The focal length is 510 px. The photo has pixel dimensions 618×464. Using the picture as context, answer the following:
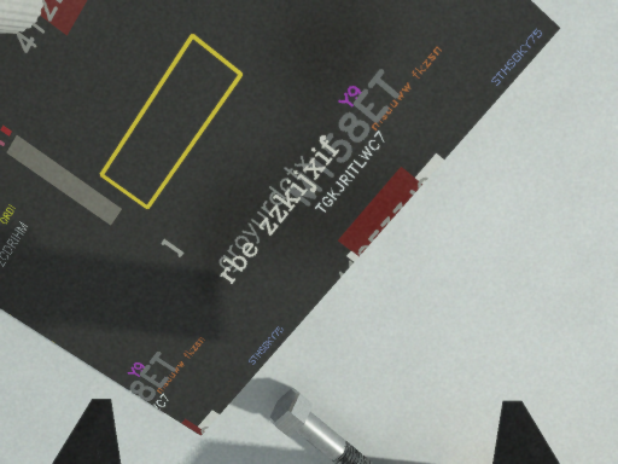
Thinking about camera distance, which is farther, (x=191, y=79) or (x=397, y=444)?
(x=397, y=444)

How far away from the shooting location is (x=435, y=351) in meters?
0.162

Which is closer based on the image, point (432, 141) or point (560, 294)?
point (432, 141)

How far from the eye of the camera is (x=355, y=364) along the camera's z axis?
0.539 ft

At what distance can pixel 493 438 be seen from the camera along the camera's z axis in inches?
6.75

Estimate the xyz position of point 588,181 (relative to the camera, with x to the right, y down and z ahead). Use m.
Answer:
(0.078, -0.014, 0.143)

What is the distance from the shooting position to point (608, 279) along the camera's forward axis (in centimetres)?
15.2

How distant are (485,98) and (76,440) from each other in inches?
4.62

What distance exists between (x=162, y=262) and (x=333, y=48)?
0.243 ft

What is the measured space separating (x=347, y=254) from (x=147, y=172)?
0.191ft

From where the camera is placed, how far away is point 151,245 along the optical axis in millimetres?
143

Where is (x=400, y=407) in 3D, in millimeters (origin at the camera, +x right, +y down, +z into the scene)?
(30, 58, 169)

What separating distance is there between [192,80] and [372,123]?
4.7 centimetres

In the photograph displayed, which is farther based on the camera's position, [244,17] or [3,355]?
[3,355]

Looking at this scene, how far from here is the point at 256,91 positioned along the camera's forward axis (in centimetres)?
12.9

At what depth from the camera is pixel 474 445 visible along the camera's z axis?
0.173 meters

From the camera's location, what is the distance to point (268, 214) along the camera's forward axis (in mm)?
139
